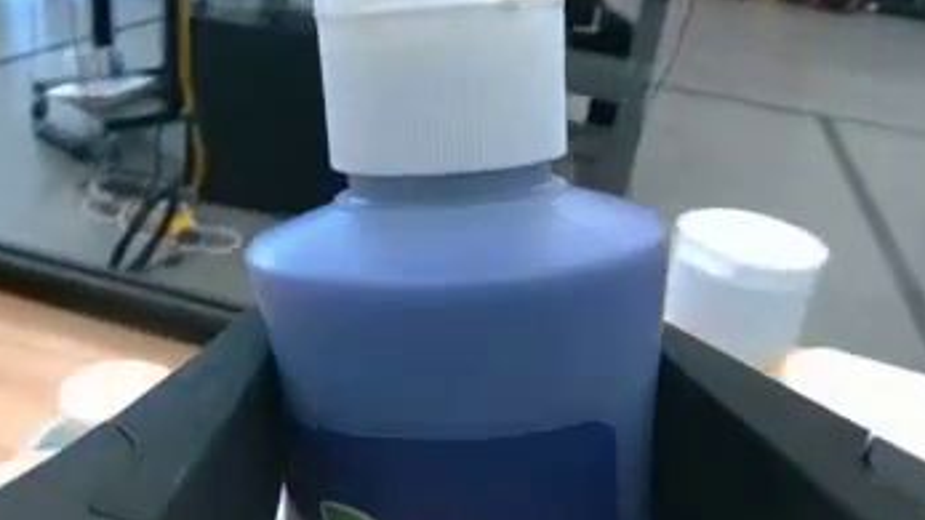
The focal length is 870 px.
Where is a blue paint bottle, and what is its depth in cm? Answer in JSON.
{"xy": [457, 393], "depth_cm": 8.4}
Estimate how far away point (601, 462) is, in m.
0.087
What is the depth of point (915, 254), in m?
2.794
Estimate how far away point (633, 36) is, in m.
2.474
